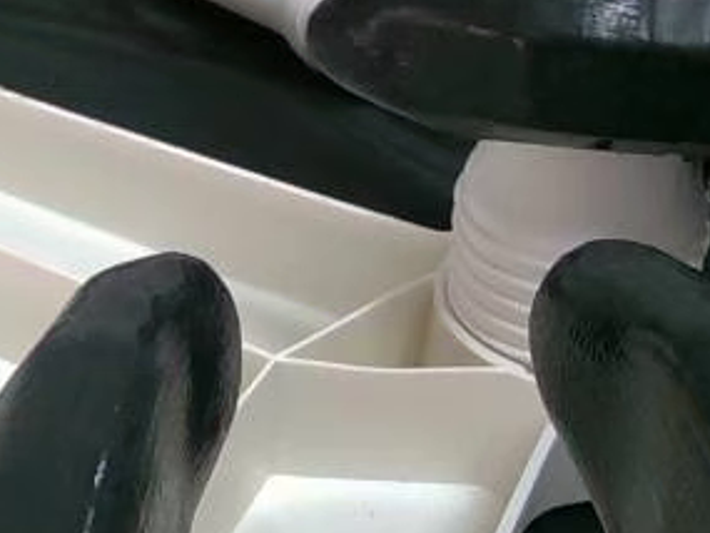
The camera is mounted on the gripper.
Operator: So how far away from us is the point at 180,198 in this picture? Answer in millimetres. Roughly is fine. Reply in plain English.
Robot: The point at 180,198 appears at a camera distance of 248 mm.
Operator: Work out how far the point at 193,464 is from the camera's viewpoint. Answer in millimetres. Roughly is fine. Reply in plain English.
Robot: Looking through the camera, the point at 193,464 is about 86 mm away.
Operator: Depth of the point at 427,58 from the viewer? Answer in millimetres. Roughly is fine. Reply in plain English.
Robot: The distance from the camera to the point at 427,58 is 145 mm.
